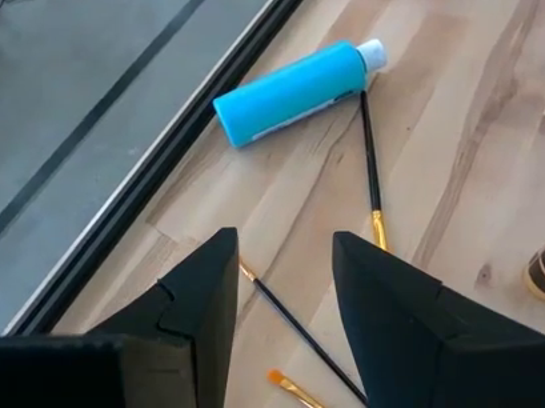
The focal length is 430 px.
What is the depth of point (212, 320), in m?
0.072
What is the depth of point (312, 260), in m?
0.339
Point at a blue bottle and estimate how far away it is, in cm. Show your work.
Pixel: (303, 88)
Endpoints: (223, 125), (383, 50)
Apparent span = √((383 − 223)² + (125 − 50)²) = 177 px
Real span ≈ 16.1 cm
Depth = focal length × real span ÷ apparent span = 430 × 16.1 ÷ 177 = 39.1 cm
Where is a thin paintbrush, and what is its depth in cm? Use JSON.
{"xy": [264, 290], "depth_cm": 33.2}
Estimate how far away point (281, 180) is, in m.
0.384
